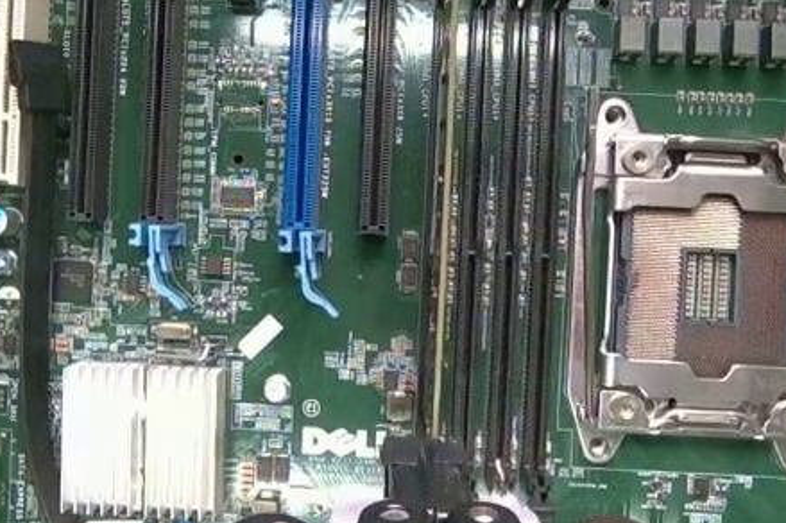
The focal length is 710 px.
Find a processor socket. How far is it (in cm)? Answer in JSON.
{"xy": [711, 237], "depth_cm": 19.8}
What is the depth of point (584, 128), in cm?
20.1
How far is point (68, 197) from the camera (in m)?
0.197
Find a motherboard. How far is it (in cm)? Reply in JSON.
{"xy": [469, 101], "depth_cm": 20.1}
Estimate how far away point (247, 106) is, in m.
0.204
